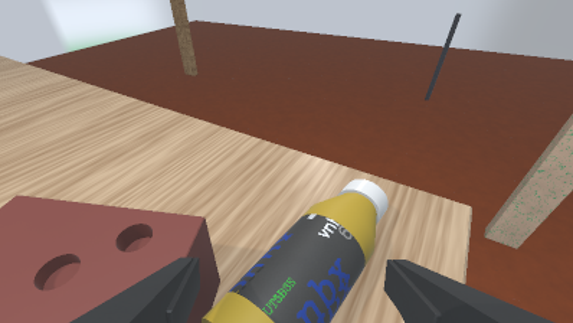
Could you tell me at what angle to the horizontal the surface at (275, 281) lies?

5°

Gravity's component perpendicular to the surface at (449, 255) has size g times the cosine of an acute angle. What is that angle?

0°

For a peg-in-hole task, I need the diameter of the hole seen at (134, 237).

0.6 in

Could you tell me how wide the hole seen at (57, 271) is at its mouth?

0.6 in

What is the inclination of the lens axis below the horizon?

36°

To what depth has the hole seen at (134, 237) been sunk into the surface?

0.4 in

